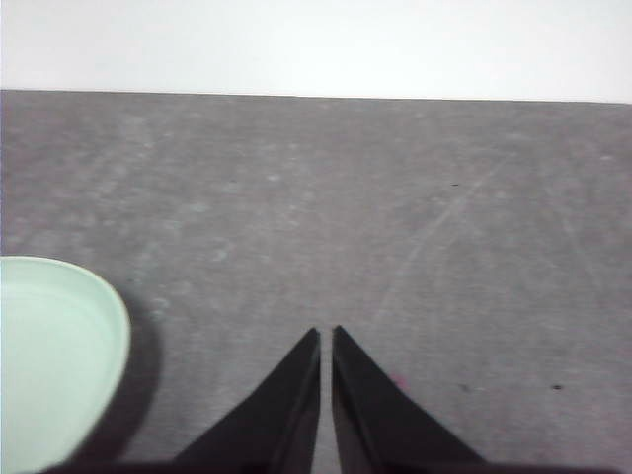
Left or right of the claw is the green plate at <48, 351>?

left

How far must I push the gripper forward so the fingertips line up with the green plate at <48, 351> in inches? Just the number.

4.7

